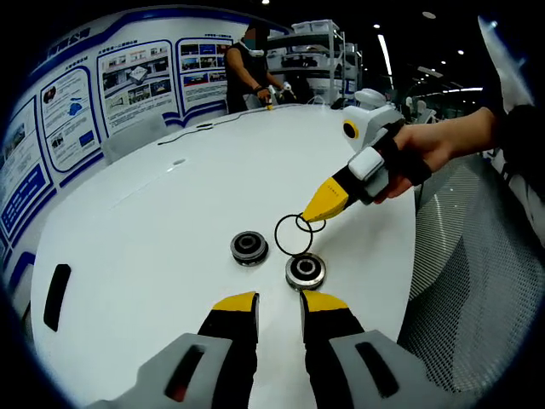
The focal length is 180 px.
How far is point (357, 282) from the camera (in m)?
0.18
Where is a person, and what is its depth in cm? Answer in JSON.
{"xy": [252, 64], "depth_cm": 112.6}
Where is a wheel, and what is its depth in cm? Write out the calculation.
Location: (250, 246)
Edges: (231, 248), (267, 248)
Size in pixels = 267 - 231 = 36 px
Actual size ≈ 4.3 cm
Depth = focal length × actual size / size in pixels = 180 × 4.3 / 36 = 21.5 cm
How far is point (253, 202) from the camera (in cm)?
30.2
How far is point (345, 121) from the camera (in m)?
0.21
